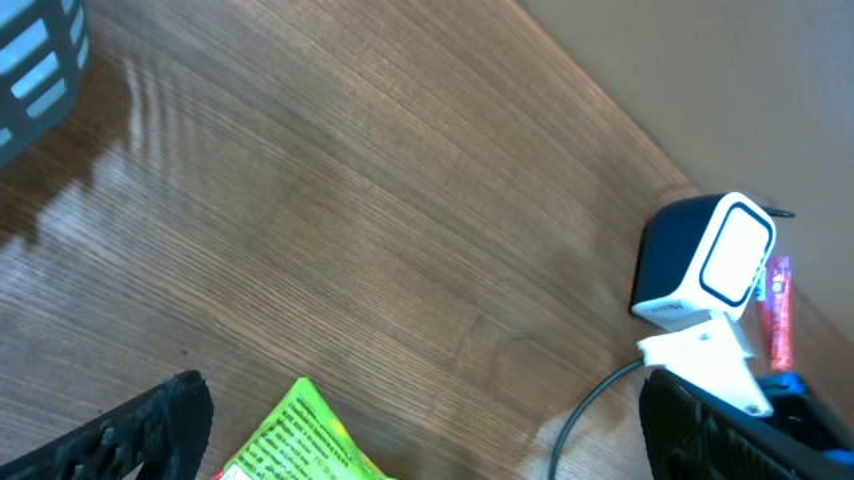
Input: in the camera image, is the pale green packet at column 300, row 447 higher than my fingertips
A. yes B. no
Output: B
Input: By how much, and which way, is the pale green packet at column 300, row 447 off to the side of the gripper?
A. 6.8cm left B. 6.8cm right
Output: A
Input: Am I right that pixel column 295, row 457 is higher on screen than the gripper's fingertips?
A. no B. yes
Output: A
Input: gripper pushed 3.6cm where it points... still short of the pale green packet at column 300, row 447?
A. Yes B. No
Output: A
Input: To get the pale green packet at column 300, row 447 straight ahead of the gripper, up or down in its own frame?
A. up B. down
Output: B
